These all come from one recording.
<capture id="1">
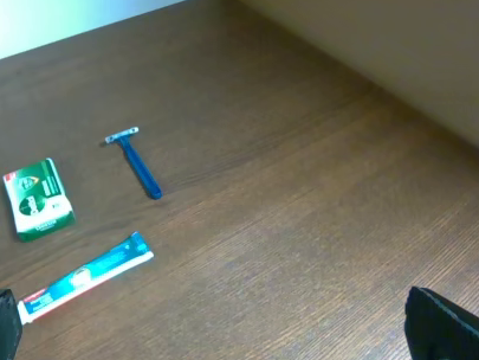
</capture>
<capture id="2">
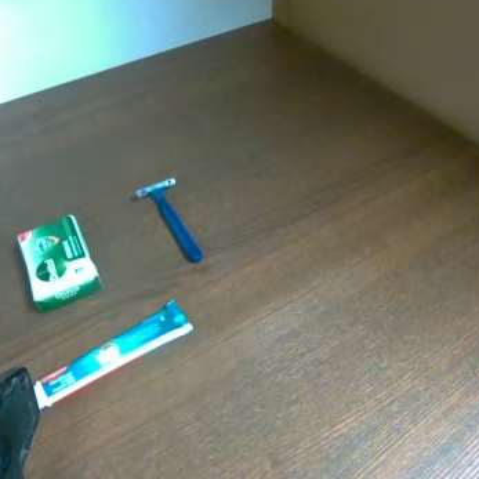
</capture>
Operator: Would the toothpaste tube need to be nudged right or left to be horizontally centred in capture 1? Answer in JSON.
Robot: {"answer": "right"}
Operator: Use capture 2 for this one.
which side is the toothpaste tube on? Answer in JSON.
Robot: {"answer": "left"}
